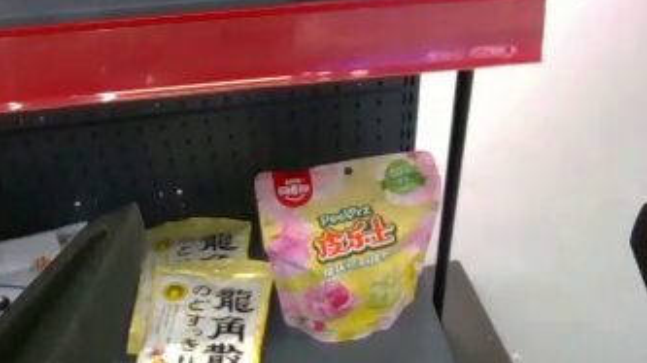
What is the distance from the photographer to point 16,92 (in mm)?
333

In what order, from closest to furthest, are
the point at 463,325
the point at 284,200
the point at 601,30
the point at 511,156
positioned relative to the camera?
the point at 284,200
the point at 463,325
the point at 511,156
the point at 601,30

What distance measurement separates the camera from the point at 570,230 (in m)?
1.548

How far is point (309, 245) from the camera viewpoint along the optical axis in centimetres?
61.0

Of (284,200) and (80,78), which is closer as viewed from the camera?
(80,78)

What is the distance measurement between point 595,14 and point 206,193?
1.863 metres

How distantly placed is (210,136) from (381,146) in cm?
20.5

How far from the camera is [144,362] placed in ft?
2.094

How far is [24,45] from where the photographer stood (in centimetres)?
32.8

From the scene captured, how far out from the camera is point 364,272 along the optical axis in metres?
0.639

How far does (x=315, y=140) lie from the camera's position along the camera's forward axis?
775 mm

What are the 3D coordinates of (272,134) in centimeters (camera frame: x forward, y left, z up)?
(76.4, 5.6, 5.1)

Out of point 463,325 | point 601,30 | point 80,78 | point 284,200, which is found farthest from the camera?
point 601,30

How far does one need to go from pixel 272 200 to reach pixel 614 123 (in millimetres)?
1532

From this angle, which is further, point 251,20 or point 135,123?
point 135,123

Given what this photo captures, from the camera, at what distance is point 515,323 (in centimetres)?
134.6

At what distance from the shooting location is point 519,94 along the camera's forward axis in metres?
1.924

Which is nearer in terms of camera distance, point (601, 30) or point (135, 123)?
point (135, 123)

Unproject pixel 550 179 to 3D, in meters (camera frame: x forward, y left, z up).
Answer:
(1.677, -0.600, 0.000)

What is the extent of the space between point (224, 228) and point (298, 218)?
0.745ft

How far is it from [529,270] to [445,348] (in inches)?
33.42

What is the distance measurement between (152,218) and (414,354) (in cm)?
36.9

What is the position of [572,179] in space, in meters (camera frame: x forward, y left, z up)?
(1.675, -0.656, 0.000)
